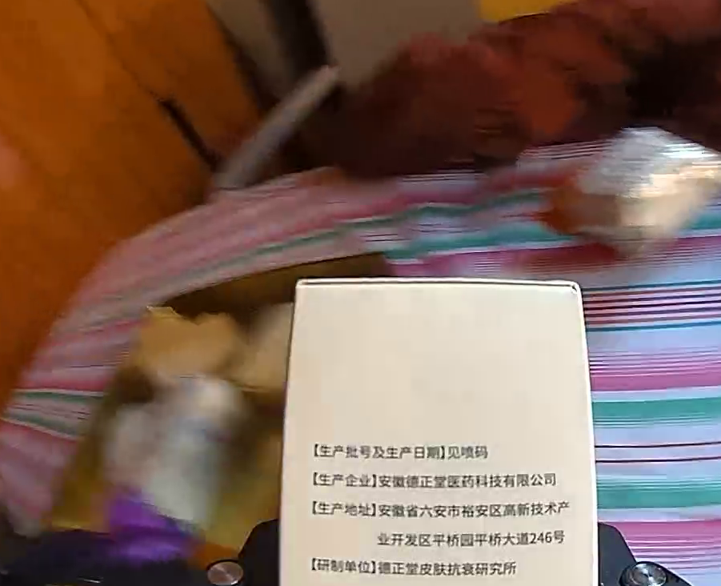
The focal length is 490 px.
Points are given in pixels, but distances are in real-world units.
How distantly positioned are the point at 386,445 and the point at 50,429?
0.663 metres

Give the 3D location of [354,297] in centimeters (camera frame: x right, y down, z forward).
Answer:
(-0.1, 0.1, 8.2)

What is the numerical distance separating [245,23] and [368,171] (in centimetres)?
118.7

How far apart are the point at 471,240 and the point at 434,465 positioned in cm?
28.6

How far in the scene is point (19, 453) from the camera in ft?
1.895

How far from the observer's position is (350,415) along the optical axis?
7.4 centimetres

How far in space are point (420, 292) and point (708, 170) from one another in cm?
24.8

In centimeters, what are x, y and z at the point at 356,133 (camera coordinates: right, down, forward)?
(-0.7, -15.8, 46.8)

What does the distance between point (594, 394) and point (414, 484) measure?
185mm

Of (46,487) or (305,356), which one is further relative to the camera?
(46,487)

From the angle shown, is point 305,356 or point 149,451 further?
point 149,451

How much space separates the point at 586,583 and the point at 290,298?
30.8cm

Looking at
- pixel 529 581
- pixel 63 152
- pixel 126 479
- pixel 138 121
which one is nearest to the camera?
pixel 529 581

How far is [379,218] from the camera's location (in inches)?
16.72

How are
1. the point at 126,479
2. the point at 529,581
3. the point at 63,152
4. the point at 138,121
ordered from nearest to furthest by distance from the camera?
1. the point at 529,581
2. the point at 126,479
3. the point at 63,152
4. the point at 138,121

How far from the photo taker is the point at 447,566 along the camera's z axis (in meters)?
0.062

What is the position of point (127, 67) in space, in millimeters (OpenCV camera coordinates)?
(-644, -615, 1124)

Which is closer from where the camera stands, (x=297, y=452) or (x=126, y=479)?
(x=297, y=452)

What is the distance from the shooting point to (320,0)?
0.965 metres

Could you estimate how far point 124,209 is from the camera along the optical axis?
113.6 cm

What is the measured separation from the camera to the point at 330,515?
6.8cm

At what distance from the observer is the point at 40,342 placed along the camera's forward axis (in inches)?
36.87

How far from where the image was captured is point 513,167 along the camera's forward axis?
381 mm
